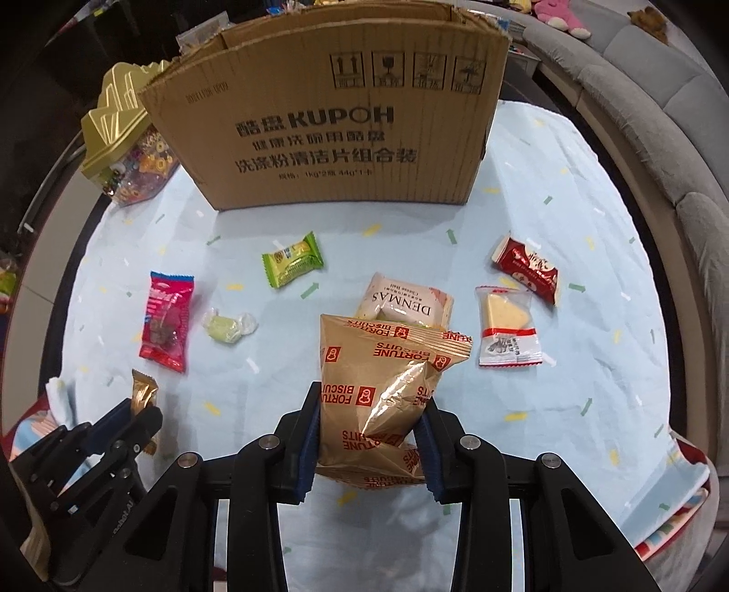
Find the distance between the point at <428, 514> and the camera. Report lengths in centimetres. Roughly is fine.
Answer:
The depth is 14 centimetres.
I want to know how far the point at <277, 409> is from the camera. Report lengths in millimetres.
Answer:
The depth is 170 millimetres.
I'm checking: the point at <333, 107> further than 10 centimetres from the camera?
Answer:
Yes
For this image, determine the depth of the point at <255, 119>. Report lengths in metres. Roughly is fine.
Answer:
Around 0.14 metres.
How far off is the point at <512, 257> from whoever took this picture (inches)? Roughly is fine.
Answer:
Maybe 7 inches.
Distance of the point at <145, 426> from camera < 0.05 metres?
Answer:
No
